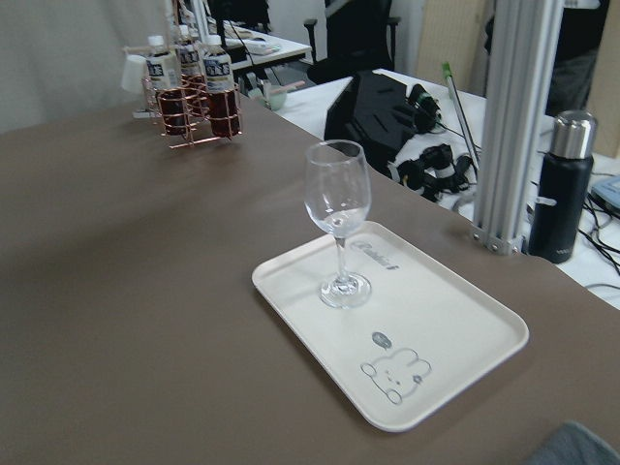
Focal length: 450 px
Prompt: How far is it from the spot at 98,24 over to the spot at 242,210? Give it in centimetres.
Response: 79.1 centimeters

Prompt: Where along the depth axis is the spot at 351,323, counting from the camera? Give it in centimetres.
Response: 52.3 centimeters

Prompt: From where this photo was taken, how far away is the spot at 33,23? Give it in centimetres.
Response: 110.4 centimeters

Prompt: nearer the camera? the spot at 391,339 or the spot at 242,210
Response: the spot at 391,339

Prompt: Of the spot at 546,162 and the spot at 98,24, which lies nearer to the camera?
Response: the spot at 546,162

Prompt: Guess how far the spot at 348,370 is from the lens. Give it in centimetres.
Response: 47.0 centimeters

Prompt: Kindly provide the distance between the spot at 391,339 and the spot at 546,162. Give it in centimetres.
Response: 36.8 centimeters

